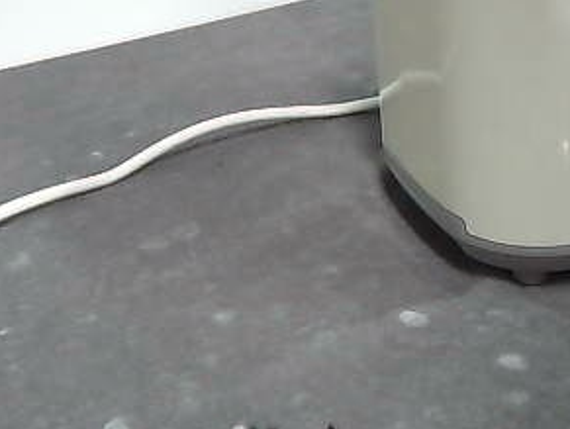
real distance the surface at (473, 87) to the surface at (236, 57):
0.37 m
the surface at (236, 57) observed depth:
0.68 m
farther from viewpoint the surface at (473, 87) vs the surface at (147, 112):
The surface at (147, 112)
